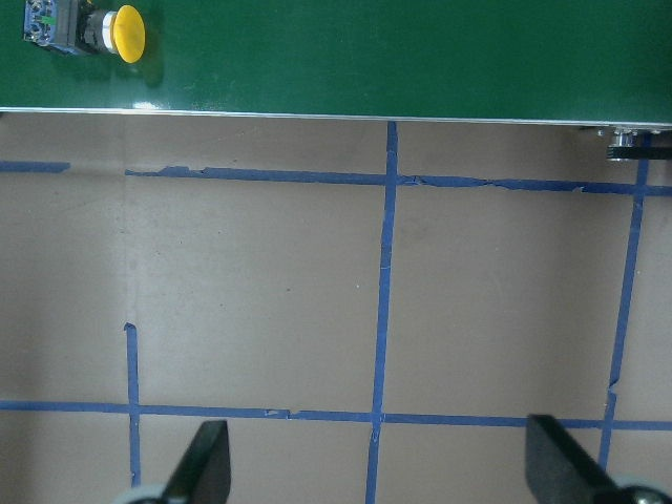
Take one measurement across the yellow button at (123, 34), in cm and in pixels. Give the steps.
Real size: about 2.5 cm
Endpoints: (112, 34), (144, 34)
Size in the image = 144 - 112 = 32 px
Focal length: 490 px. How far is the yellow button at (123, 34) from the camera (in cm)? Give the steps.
Depth = focal length * real size / size in the image = 490 * 2.5 / 32 = 38.3 cm
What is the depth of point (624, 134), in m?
0.415
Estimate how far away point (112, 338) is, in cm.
48.1
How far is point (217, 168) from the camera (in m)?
0.456
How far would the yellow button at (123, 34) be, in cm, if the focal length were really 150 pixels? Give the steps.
Depth = focal length * real size / size in the image = 150 * 2.5 / 32 = 11.7 cm
